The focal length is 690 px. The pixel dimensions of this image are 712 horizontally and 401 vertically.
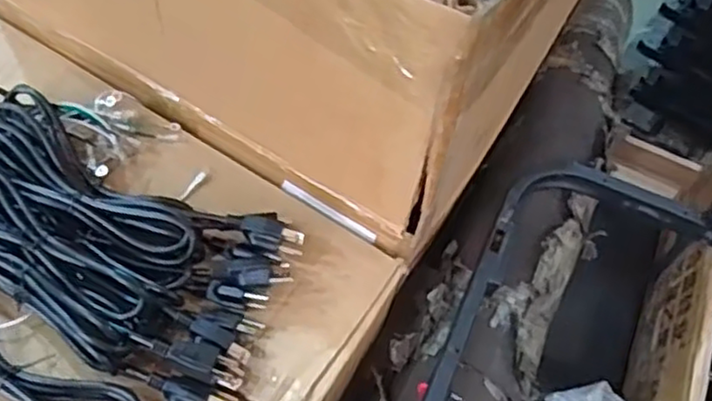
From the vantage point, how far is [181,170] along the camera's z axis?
64.0 centimetres

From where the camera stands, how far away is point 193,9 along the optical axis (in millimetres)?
536

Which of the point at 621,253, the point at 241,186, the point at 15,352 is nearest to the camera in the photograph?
the point at 15,352

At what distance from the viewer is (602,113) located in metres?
0.815

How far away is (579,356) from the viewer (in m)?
0.926

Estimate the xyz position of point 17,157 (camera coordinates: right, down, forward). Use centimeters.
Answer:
(-30.0, -3.8, 59.1)

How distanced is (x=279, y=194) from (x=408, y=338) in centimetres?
17.6

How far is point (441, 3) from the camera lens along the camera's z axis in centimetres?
38.3

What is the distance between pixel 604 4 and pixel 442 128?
52.7cm

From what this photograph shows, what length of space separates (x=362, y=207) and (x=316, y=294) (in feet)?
0.281

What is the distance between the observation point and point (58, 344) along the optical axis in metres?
0.564

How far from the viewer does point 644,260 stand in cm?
93.3

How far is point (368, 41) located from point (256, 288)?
24.2cm

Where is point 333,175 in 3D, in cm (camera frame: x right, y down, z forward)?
(-2.1, -2.3, 60.9)

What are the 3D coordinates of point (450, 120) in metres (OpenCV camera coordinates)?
(0.062, -0.054, 0.460)

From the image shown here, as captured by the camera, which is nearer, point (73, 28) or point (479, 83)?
point (479, 83)

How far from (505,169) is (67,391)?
475mm

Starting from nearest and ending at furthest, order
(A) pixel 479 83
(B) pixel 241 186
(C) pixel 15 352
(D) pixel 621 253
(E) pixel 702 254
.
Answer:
(A) pixel 479 83
(C) pixel 15 352
(B) pixel 241 186
(E) pixel 702 254
(D) pixel 621 253

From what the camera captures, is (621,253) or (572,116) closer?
(572,116)

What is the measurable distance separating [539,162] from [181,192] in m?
0.375

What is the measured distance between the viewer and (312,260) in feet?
1.988

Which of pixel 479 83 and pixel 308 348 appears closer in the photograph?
pixel 479 83

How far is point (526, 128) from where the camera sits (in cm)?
77.5
